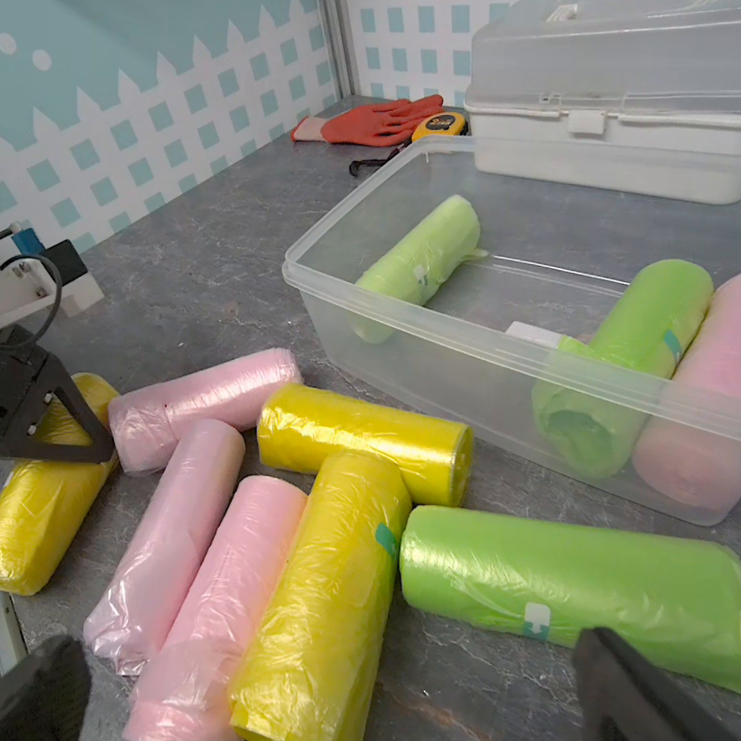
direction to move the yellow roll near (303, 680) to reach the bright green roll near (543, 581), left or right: right
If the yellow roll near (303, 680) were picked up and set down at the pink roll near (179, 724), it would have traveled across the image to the left.
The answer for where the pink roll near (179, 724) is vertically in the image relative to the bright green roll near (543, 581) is down.
